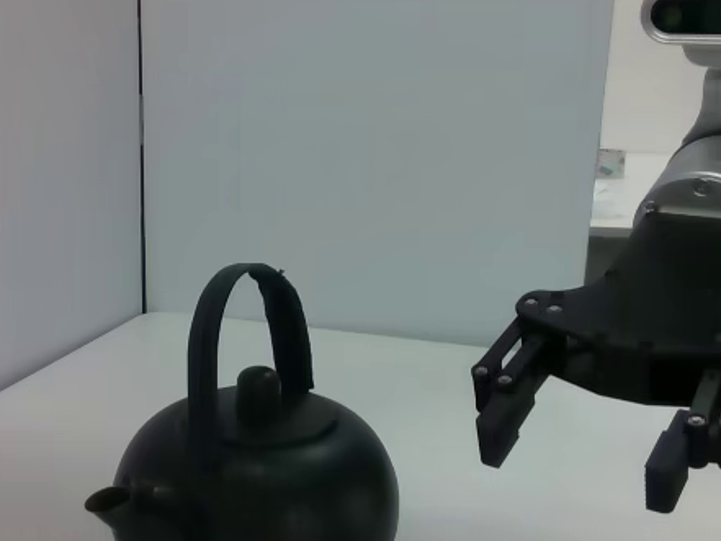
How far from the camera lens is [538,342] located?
396 mm

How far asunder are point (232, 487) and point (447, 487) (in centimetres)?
20.9

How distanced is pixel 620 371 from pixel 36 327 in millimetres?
529

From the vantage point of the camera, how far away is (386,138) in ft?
2.815

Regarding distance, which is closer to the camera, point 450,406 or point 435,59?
point 450,406

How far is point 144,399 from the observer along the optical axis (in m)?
0.721

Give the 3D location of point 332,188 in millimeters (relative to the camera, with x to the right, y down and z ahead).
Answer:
(-25, -72, 880)

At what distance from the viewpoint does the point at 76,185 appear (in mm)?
807

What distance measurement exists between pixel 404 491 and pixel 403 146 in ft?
1.177

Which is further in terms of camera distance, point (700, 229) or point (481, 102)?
point (481, 102)

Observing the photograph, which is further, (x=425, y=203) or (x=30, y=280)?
(x=425, y=203)

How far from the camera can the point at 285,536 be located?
1.371ft

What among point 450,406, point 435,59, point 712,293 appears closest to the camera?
point 712,293

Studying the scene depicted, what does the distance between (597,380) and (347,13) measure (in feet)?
1.747

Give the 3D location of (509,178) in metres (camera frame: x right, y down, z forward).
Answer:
(0.124, -0.077, 0.845)

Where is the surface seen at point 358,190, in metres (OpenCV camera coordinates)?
(-0.001, -0.070, 0.875)

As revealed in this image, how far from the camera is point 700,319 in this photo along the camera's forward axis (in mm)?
380

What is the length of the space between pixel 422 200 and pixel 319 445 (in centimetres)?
45.1

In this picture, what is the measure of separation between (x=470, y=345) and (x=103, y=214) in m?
0.341

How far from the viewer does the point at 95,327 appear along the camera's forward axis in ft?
2.831

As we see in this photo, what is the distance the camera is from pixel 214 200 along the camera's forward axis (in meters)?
0.908

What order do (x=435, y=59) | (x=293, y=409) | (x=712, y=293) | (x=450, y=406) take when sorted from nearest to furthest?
1. (x=712, y=293)
2. (x=293, y=409)
3. (x=450, y=406)
4. (x=435, y=59)

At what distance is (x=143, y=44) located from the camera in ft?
2.905
